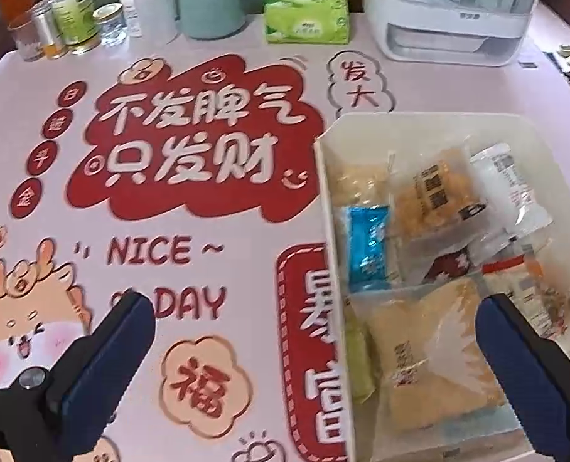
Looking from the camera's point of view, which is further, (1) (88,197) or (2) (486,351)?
(1) (88,197)

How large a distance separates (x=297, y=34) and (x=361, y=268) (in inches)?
15.51

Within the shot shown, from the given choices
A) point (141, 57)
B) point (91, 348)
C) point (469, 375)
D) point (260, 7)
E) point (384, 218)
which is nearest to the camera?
point (91, 348)

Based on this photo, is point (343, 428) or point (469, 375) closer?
point (469, 375)

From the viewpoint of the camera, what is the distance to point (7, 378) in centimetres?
29.9

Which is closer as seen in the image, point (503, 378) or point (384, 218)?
point (503, 378)

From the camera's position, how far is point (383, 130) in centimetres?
35.9

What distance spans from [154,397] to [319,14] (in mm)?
538

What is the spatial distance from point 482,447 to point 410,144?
0.957 feet

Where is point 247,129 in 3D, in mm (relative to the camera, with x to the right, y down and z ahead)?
(-47, -123, 457)

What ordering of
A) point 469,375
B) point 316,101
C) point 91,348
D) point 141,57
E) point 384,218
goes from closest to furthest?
point 91,348, point 469,375, point 384,218, point 316,101, point 141,57

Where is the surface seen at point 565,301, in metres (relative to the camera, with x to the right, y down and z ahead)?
(0.253, 0.072, 0.281)

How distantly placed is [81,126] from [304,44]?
1.179 ft

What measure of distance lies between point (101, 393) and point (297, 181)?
0.351 meters

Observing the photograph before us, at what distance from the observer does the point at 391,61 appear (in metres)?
0.527

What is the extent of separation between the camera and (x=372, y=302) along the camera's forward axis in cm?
30.5

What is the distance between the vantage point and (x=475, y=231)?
0.303 meters

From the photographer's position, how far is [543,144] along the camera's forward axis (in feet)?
1.071

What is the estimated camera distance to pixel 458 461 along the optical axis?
212 mm

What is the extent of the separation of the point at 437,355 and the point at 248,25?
58.0 cm

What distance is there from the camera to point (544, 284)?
0.292 meters

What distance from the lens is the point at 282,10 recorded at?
19.99 inches

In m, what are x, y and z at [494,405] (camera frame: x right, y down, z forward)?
(0.143, 0.128, 0.224)
